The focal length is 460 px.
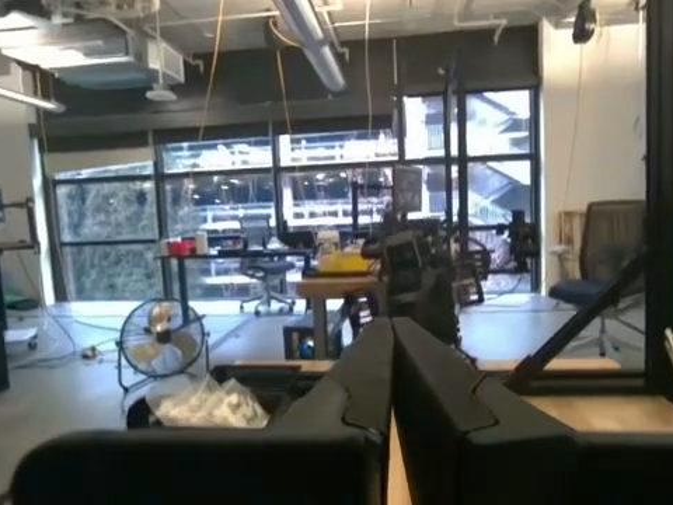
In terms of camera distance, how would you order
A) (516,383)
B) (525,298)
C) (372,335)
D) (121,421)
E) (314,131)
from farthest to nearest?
(314,131)
(525,298)
(121,421)
(516,383)
(372,335)

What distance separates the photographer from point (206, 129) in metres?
5.002

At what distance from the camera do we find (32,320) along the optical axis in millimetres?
4858

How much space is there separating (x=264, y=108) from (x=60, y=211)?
104.56 inches

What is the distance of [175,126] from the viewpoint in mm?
5050

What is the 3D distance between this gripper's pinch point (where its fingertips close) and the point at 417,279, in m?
0.509

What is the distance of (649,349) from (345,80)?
447.6 centimetres

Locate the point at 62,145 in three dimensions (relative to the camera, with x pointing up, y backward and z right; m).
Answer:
(1.226, -5.288, -3.127)

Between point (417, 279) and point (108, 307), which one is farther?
point (108, 307)

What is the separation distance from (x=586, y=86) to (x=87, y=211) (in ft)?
17.735

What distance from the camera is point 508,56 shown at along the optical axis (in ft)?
14.598

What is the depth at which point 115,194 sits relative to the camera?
5.198m

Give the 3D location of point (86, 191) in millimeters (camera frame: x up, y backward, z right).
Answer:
(694, -5256, -2840)

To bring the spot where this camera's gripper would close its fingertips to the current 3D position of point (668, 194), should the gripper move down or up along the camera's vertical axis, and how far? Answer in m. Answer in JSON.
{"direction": "up", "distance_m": 0.109}

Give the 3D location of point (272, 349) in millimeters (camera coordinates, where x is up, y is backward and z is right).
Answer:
(-807, -3782, -525)

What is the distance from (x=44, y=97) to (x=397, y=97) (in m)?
3.966

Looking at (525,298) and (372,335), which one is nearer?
(372,335)

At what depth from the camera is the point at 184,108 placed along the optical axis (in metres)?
5.031

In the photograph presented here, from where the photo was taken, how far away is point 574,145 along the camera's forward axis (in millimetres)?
4195

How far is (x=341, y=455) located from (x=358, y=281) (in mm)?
2071

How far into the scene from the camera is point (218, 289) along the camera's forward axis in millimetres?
4935

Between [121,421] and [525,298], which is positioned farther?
[525,298]

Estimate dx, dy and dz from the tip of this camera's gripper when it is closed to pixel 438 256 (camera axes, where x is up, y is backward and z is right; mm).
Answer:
(15, -546, 133)

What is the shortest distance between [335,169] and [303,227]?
2.307ft

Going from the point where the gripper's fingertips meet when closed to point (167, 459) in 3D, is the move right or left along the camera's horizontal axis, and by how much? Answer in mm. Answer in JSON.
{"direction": "left", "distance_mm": 27}

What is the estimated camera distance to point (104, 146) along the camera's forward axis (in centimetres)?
520.7

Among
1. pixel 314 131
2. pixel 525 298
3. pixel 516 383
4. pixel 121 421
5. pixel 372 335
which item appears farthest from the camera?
pixel 314 131
